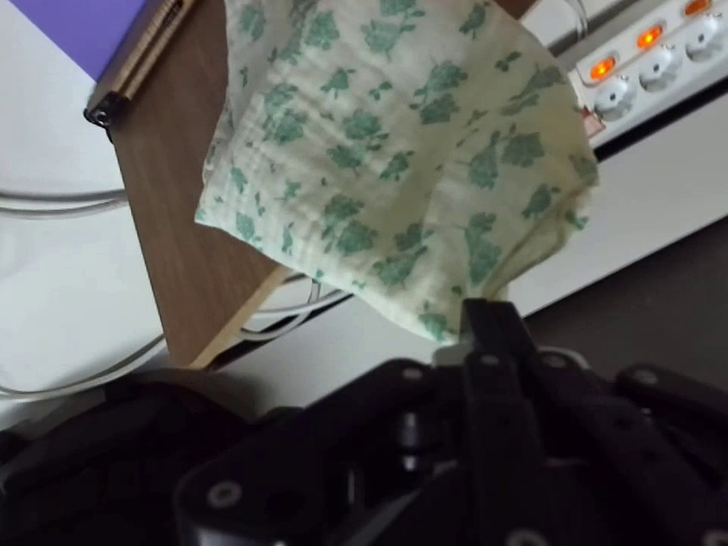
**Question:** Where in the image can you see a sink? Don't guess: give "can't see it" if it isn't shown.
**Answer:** can't see it

**Question:** Find a wooden board and give the pixel. Don't guess: give "can't see it" if it isn't shown.
**Answer:** column 167, row 227

